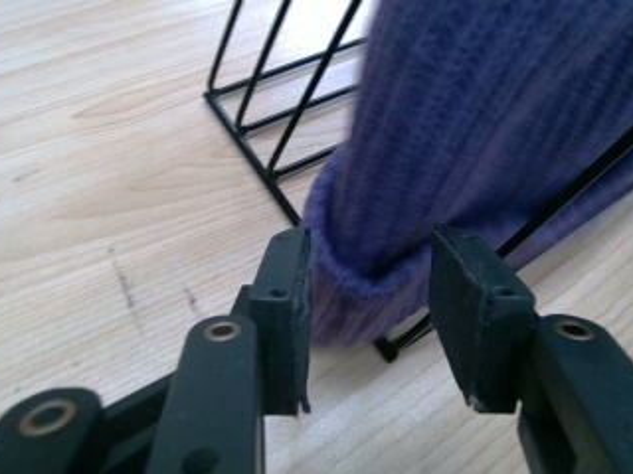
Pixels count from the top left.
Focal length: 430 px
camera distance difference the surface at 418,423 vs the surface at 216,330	3 in.
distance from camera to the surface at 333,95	9 in.
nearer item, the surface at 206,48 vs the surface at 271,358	The surface at 271,358.
